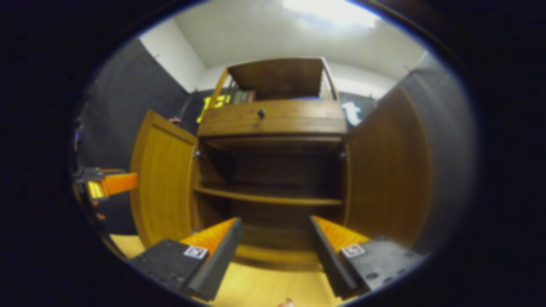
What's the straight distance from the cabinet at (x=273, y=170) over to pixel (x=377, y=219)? roughly 59.4 centimeters
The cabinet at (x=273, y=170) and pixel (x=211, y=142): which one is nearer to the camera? pixel (x=211, y=142)
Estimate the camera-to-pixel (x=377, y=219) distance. roughly 18.5 centimeters
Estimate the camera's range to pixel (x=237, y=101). roughly 77.6 centimeters
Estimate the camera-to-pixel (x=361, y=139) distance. roughly 28.5 centimeters
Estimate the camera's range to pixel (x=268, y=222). roughly 68.2 centimeters
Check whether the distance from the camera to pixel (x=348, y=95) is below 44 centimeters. no
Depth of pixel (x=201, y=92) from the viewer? roughly 105.5 centimeters
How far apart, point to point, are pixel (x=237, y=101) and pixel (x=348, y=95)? roughly 101.3 centimeters
